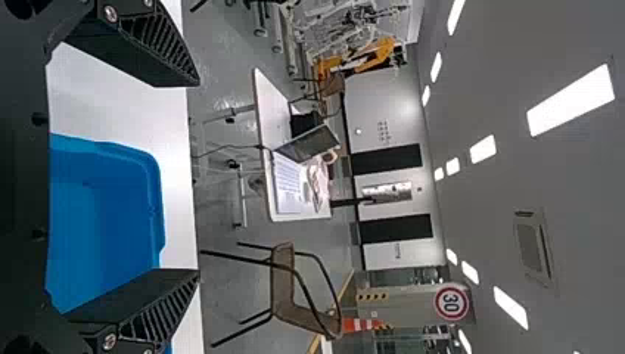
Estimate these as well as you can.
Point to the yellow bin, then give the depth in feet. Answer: I don't see the yellow bin anywhere in the frame.
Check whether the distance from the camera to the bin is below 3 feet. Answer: yes
